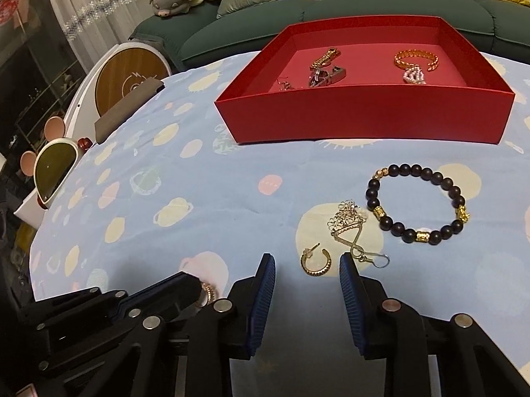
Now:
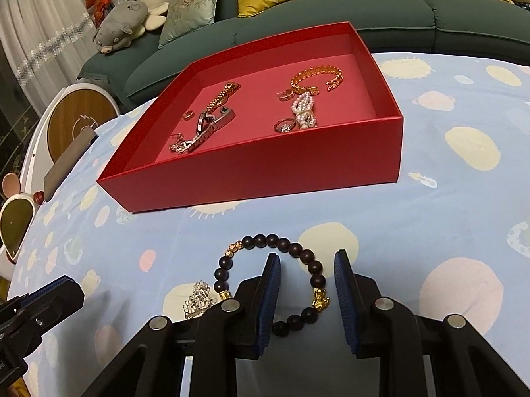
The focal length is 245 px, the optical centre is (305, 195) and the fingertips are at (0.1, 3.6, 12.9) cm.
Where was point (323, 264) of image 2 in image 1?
[461, 189]
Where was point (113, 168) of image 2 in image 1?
[230, 93]
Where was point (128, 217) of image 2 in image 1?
[232, 148]
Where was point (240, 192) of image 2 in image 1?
[370, 131]
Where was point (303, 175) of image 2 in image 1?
[428, 125]
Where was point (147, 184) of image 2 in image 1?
[271, 111]
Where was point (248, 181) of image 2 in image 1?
[377, 123]
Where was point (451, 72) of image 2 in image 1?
[521, 75]
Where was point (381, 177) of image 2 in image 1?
[487, 138]
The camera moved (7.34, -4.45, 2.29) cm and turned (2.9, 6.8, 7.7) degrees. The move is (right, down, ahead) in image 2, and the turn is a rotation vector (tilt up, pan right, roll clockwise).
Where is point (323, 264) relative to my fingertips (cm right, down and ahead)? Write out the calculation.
Match in image 1: (461, 189)
Lens distortion: too large to triangulate
Depth ≈ 12.7 cm
Right of the camera = (x - centre x) × depth / focal length = (323 - 305) × 12.7 / 245 = 0.9 cm
Down from the camera = (y - centre y) × depth / focal length = (264 - 195) × 12.7 / 245 = 3.6 cm
Offset = (right, down, depth) - fingertips = (0.9, 3.6, 12.7) - (0.1, 3.6, 12.9) = (0.8, 0.0, -0.2) cm
Would closing now pinch that exact spot? yes
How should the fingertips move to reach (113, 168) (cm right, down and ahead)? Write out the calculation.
Match in image 1: (230, 93)
Lens distortion: too large to triangulate
Depth ≈ 17.5 cm
Right of the camera ≈ -17.9 cm
Down from the camera ≈ -2.5 cm
Offset = (right, down, depth) - fingertips = (-17.9, -2.5, 17.5) - (0.1, 3.6, 12.9) = (-18.0, -6.1, 4.6) cm
Would closing now pinch that exact spot? no
